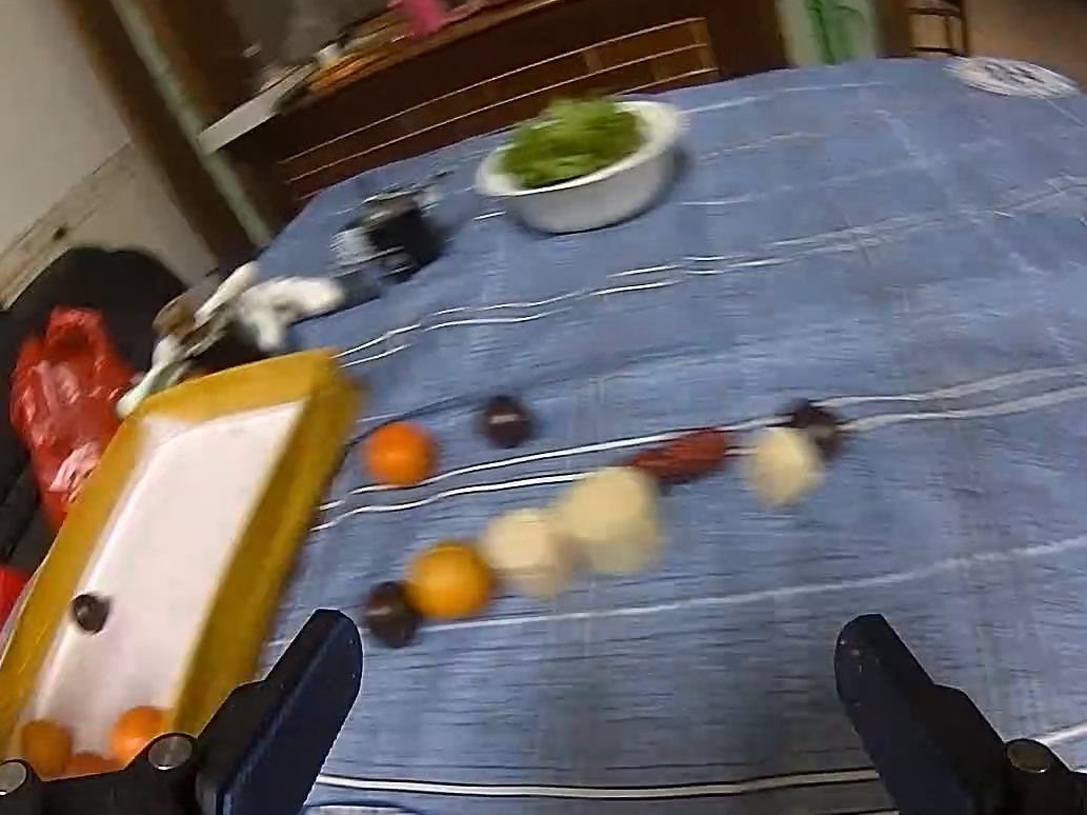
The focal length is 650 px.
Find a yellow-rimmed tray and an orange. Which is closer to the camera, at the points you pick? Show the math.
Yellow-rimmed tray: at (194, 512), depth ≈ 36.5 cm
Orange: at (450, 583), depth ≈ 23.8 cm
Compare the depths: 23.8 < 36.5
Closer: orange
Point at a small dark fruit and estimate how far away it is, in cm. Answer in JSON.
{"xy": [807, 417], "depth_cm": 24.0}
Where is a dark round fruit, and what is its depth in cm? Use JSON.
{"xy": [393, 621], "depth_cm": 24.3}
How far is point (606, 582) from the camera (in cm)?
24.5
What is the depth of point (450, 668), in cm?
23.9
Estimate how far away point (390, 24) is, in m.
1.085
